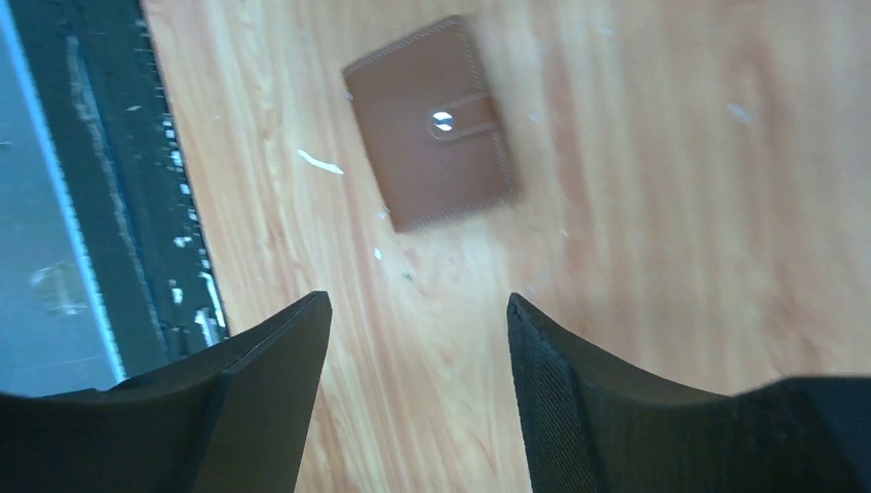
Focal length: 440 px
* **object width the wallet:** 79 mm.
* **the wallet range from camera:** 246 mm.
